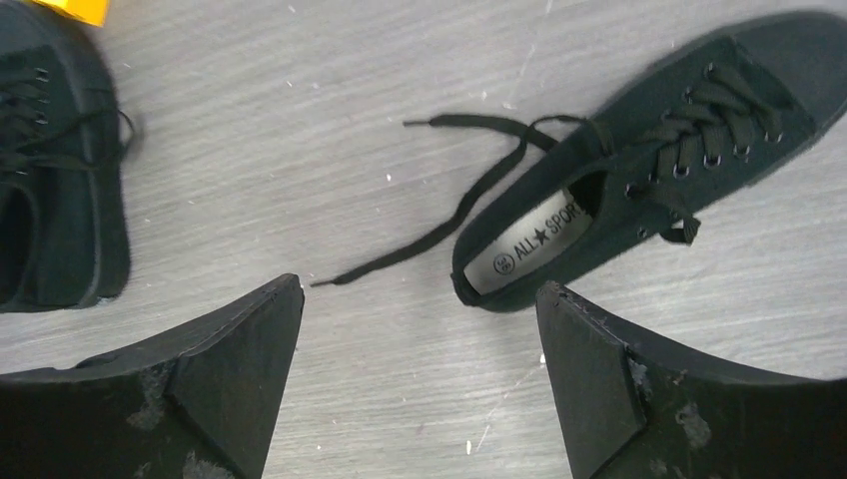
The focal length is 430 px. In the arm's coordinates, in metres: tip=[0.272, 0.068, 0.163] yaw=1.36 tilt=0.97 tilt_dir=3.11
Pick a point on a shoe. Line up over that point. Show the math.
Shoe: pixel (739, 100)
Going straight down, the gripper lands at: (469, 281)
Offset right in the picture: about 0.143 m
Offset up in the picture: about 0.094 m
Picture right, in the arm's axes = (cos(yaw), sin(yaw)) = (cos(1.36), sin(1.36)) = (0.209, 0.978)
Picture up, in the arm's axes = (-sin(yaw), cos(yaw)) = (-0.978, 0.209)
Move = offset right * picture right + offset up * picture up = 0.143 * (0.209, 0.978) + 0.094 * (-0.978, 0.209) = (-0.062, 0.159) m
Goal = tip + move = (0.272, 0.068) + (-0.062, 0.159) = (0.210, 0.227) m
Distance to move = sqrt((-0.062)^2 + 0.159^2) = 0.171 m
Lined up already (within 0.02 m)? 0.171 >= 0.02, so no
